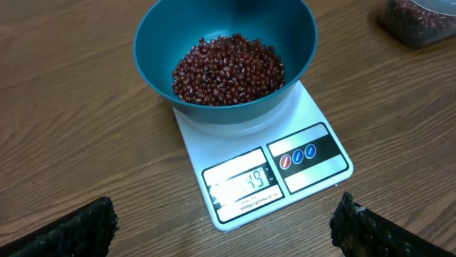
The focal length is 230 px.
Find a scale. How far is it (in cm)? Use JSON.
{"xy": [268, 160], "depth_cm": 23.7}
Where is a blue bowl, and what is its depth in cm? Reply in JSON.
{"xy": [179, 21], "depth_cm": 26.0}
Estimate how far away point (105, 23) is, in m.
0.389
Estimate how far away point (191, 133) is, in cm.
25.5
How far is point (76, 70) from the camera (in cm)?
34.4
